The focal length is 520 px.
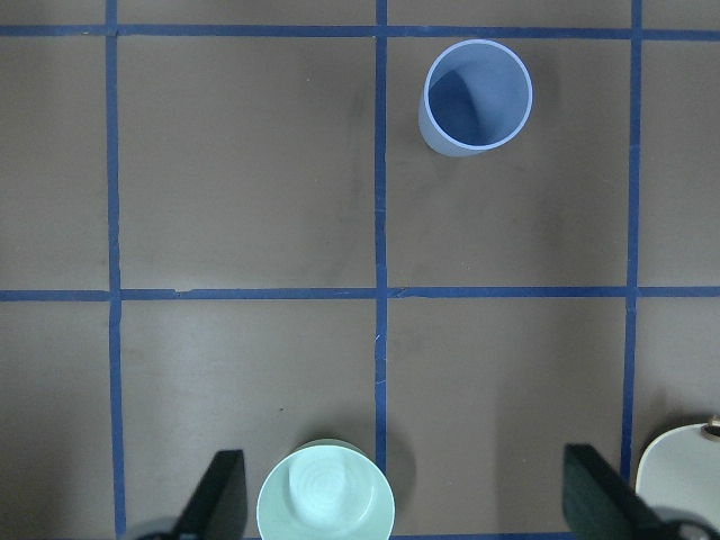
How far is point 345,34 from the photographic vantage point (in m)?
0.47

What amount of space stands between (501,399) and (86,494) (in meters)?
0.40

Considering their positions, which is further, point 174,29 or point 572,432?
point 572,432

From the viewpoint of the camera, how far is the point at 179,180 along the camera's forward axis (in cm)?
47.3

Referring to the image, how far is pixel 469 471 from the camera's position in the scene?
0.50 m

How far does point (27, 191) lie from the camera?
0.47 metres

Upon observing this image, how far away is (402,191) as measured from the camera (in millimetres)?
479

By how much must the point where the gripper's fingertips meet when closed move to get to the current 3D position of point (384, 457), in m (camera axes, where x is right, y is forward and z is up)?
(0.009, 0.333, -0.118)

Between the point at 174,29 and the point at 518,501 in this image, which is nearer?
the point at 174,29

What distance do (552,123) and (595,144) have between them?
45 mm

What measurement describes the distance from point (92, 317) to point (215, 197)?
0.16 m

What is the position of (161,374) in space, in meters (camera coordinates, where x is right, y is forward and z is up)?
(-0.185, 0.484, -0.095)

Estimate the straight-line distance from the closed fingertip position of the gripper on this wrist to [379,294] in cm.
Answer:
32.6

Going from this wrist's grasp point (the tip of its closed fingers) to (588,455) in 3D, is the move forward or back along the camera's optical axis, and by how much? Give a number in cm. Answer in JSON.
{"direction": "back", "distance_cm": 2.5}

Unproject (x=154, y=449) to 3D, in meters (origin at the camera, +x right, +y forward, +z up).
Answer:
(-0.193, 0.488, -0.167)

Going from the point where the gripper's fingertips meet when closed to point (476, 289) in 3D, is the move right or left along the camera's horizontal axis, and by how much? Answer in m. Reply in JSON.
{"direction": "right", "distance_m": 0.095}

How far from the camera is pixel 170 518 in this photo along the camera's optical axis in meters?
0.49

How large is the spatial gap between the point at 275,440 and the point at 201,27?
15.01 inches

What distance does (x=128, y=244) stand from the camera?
47.6 cm

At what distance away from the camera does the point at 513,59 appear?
0.37m

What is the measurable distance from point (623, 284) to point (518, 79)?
22.7 centimetres

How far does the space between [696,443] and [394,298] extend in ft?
1.03

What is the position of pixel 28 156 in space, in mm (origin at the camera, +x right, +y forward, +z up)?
(-300, 468, 103)

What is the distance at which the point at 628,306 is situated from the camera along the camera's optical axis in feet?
1.61
